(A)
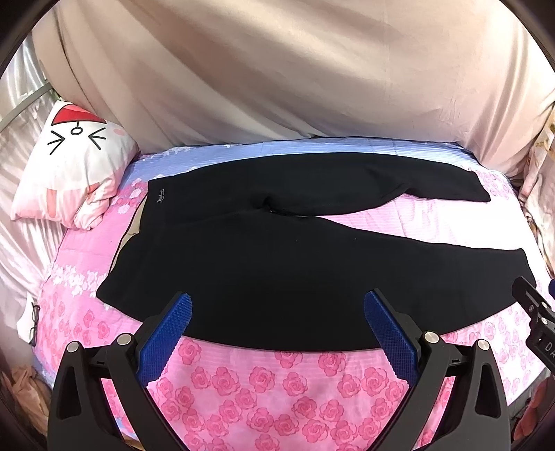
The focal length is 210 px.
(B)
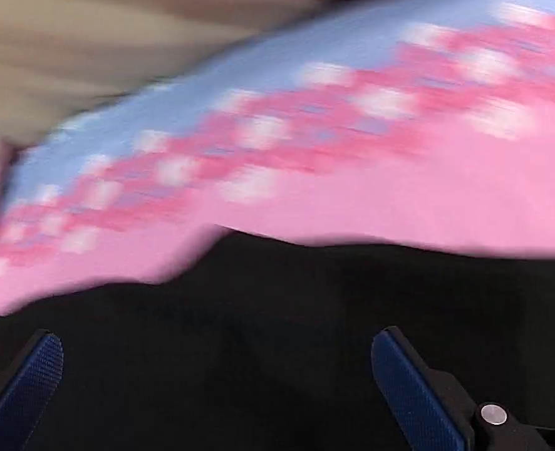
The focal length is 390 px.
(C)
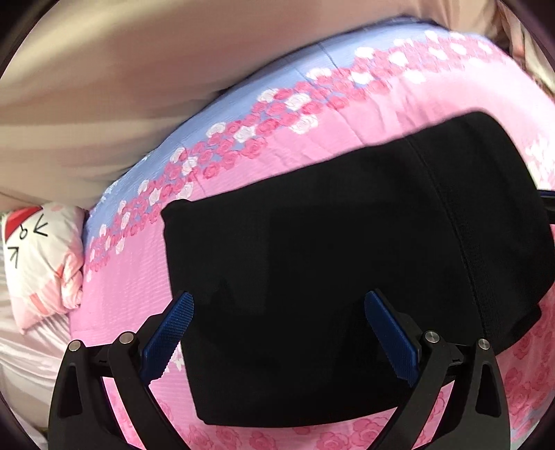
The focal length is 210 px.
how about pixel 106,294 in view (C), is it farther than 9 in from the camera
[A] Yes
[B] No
A
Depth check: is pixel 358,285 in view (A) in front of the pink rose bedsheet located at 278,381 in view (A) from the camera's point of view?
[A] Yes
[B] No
B
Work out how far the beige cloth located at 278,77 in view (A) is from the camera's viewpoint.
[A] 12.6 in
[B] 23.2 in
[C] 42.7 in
A
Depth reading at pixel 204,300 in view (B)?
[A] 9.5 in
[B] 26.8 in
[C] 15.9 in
A
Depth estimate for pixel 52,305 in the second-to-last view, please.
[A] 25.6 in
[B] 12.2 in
B
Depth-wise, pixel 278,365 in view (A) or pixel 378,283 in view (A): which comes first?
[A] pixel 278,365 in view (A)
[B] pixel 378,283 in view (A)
A
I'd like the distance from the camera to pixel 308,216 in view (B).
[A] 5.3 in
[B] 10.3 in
B
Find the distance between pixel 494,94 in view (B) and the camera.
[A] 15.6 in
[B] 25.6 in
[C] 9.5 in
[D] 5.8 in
C
